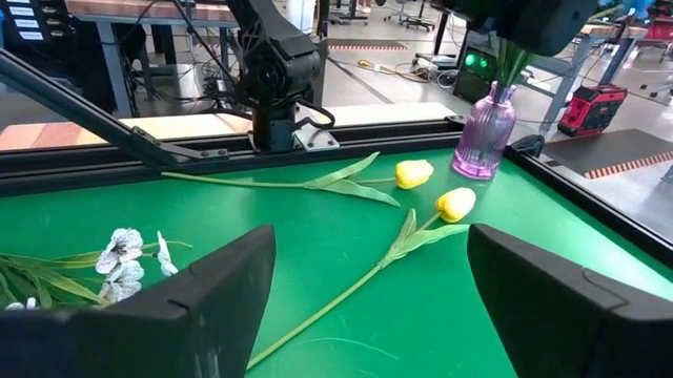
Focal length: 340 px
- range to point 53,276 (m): 0.25
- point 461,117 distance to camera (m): 0.64
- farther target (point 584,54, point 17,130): point 584,54
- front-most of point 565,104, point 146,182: point 146,182
